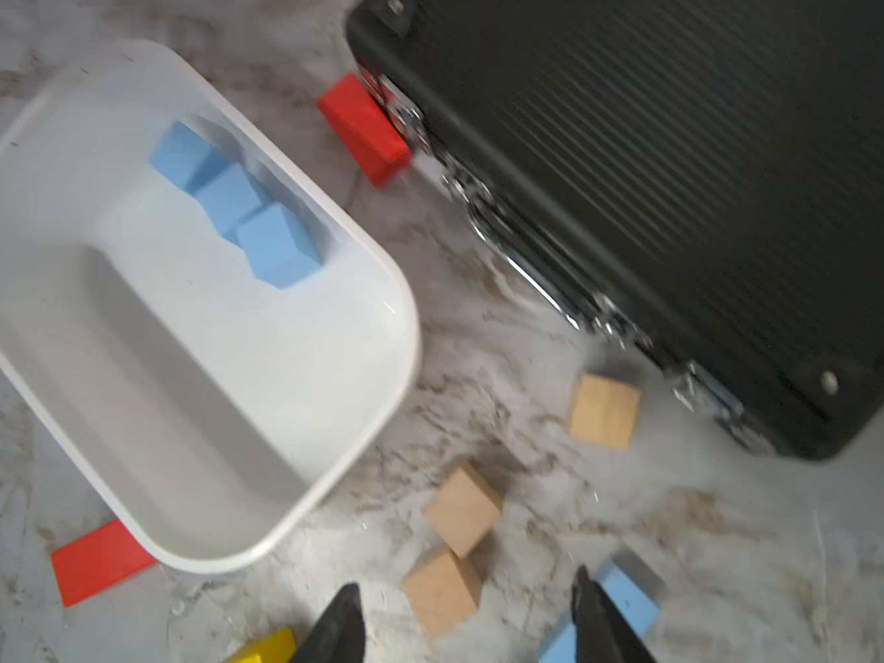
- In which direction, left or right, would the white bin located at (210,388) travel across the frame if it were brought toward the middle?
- Right.
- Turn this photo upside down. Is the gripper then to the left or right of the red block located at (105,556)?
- Left.
